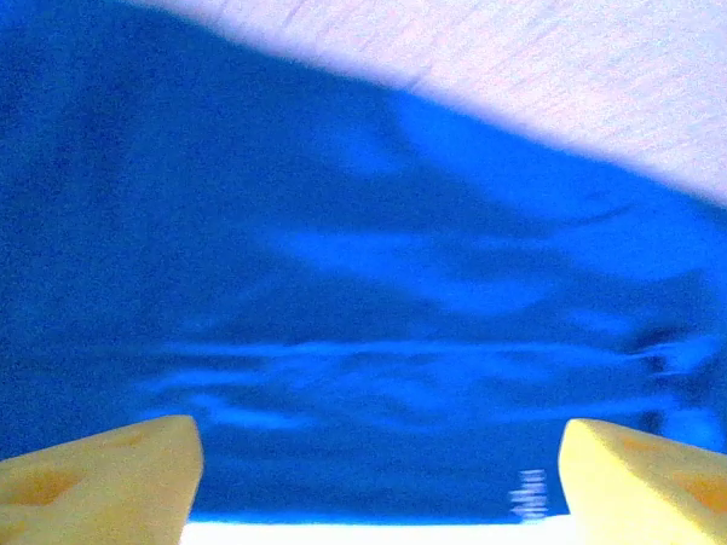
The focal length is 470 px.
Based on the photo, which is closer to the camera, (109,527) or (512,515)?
(109,527)

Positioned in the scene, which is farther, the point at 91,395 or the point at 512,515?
the point at 512,515

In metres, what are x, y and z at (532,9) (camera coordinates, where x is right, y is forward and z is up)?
(0.091, 0.248, 0.142)

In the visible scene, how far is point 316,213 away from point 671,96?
257mm

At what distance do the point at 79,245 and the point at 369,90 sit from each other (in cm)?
13.5

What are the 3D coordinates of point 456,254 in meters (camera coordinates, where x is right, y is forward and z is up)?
(0.047, 0.236, 0.009)

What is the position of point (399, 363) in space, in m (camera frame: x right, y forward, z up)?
(0.018, 0.227, -0.044)

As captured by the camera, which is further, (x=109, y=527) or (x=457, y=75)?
(x=457, y=75)

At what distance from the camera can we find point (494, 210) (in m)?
0.24

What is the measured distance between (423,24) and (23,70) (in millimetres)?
165

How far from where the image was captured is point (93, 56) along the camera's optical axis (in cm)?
16.9

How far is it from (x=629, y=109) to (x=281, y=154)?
8.77 inches

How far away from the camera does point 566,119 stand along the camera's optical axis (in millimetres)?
264

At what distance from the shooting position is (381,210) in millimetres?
218

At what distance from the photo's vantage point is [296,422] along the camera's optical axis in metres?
0.21

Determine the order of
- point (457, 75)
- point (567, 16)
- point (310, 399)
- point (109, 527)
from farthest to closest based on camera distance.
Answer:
1. point (567, 16)
2. point (457, 75)
3. point (310, 399)
4. point (109, 527)

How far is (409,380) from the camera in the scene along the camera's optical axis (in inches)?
9.06

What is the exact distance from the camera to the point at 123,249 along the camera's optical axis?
0.583 ft

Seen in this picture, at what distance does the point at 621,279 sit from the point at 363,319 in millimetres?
173

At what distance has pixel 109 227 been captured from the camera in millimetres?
175

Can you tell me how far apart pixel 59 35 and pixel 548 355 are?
0.878 ft

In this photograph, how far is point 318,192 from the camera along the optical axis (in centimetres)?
20.6

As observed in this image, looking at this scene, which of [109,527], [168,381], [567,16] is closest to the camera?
[109,527]
